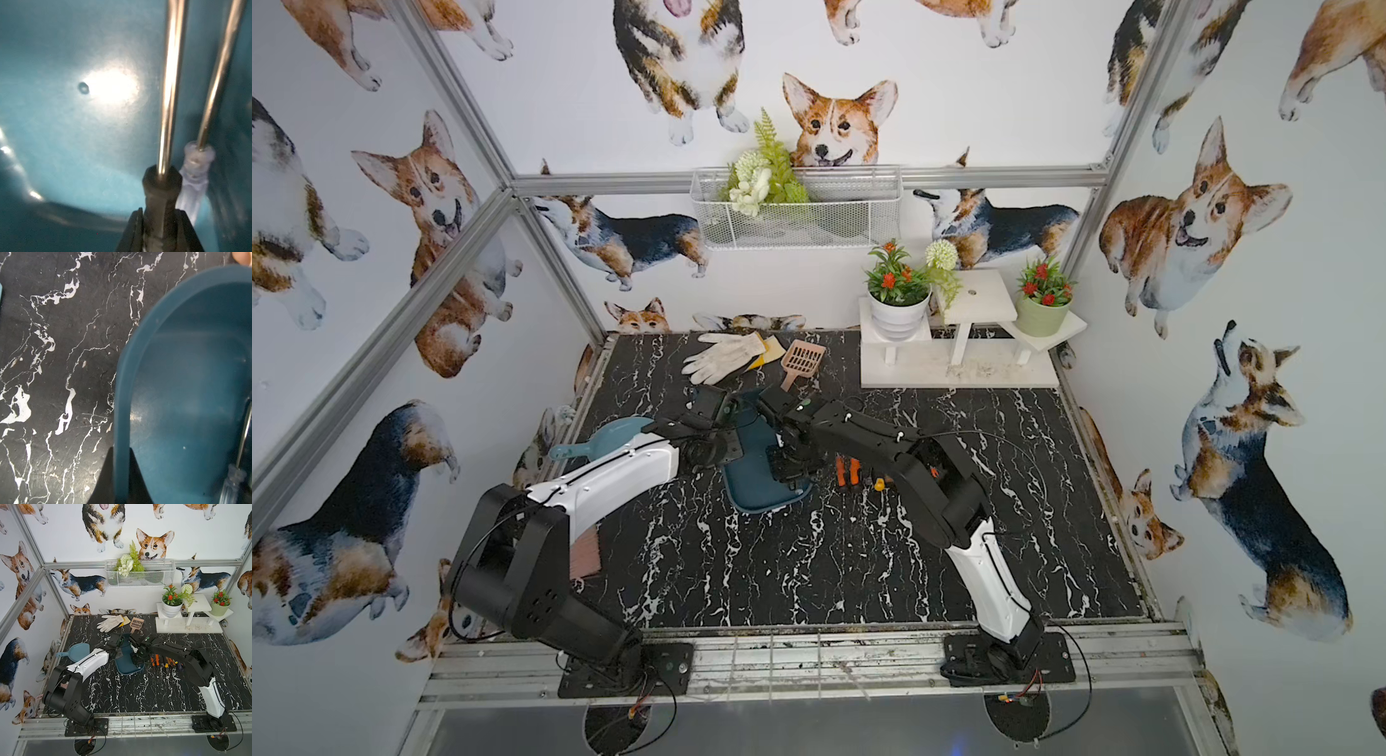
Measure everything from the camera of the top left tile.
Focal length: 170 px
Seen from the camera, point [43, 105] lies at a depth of 102 mm.
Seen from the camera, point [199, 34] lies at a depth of 59 mm.
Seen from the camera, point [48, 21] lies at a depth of 80 mm.
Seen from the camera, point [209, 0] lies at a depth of 52 mm.
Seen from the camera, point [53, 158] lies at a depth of 120 mm.
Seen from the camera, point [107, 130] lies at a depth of 99 mm.
